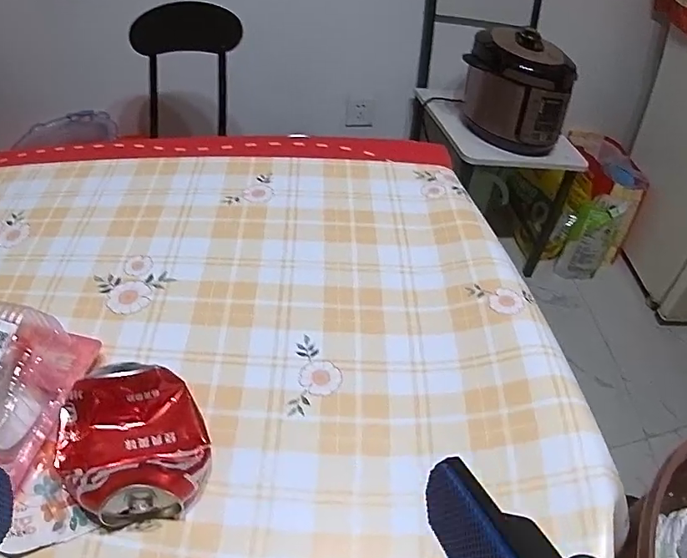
the spot at pixel (177, 479)/the spot at pixel (433, 21) closer to camera: The spot at pixel (177, 479)
the spot at pixel (14, 368) depth value: 0.29 meters
depth to the spot at pixel (0, 156): 0.57 meters
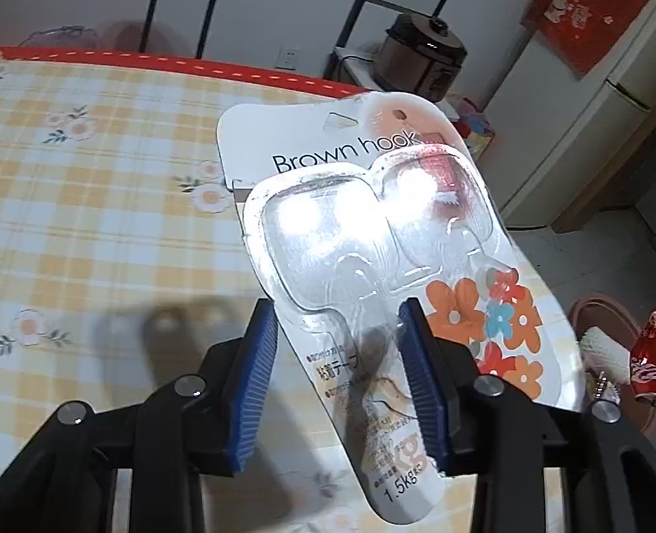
the spot at pixel (586, 415)/the spot at pixel (21, 152) closer to camera: The spot at pixel (586, 415)
the spot at pixel (356, 0) depth value: 1.21 meters
depth to the spot at pixel (487, 470): 0.06 meters
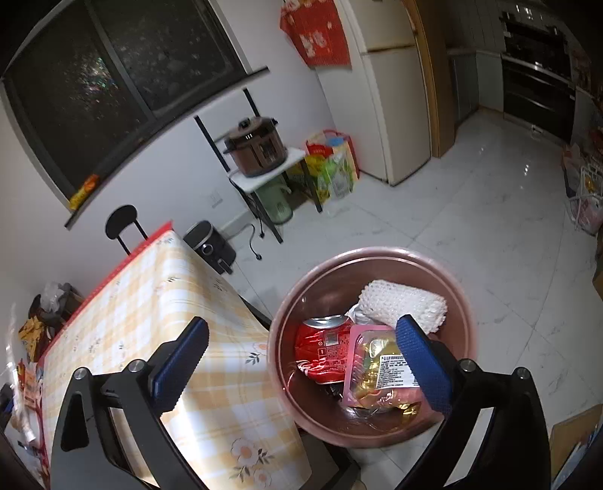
the spot at pixel (133, 348)/the spot at pixel (442, 317) closer to camera: The spot at pixel (442, 317)
the spot at pixel (201, 141) depth value: 1.18 meters
depth to the spot at pixel (355, 208): 1.39 meters
